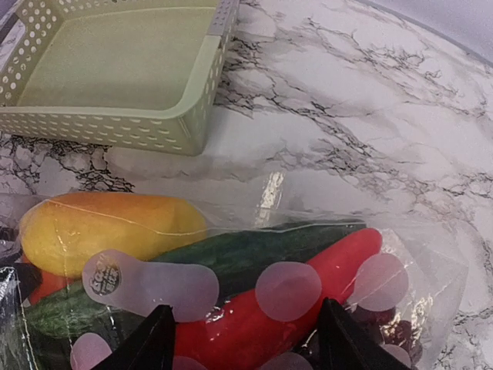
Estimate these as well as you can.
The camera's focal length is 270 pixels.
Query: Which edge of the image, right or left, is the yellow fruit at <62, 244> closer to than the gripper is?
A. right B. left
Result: B
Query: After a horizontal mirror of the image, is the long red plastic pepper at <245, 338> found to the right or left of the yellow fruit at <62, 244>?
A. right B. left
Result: B
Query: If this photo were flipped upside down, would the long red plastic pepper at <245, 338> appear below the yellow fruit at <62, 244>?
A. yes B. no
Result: B
